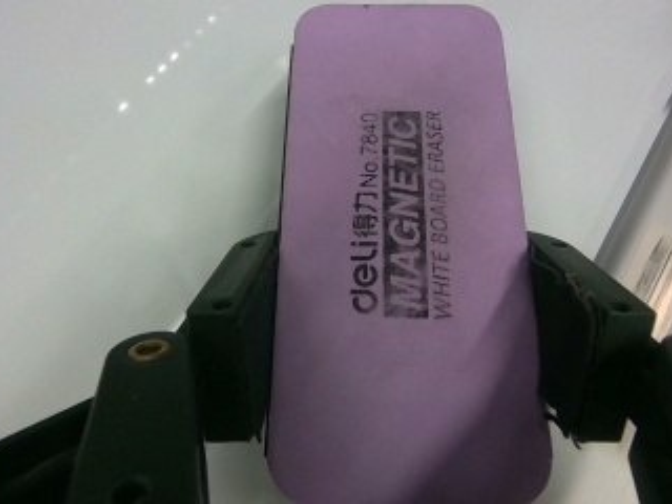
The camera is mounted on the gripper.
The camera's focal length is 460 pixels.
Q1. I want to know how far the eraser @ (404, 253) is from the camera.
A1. Estimated at 8.4 cm.

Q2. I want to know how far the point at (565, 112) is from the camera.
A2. Estimated at 13.6 cm.

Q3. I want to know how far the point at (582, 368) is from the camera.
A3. Estimated at 6.6 cm.

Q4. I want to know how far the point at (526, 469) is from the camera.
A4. Estimated at 7.4 cm.

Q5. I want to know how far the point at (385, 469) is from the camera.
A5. Estimated at 7.4 cm.

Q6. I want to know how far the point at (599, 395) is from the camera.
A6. Estimated at 6.6 cm.

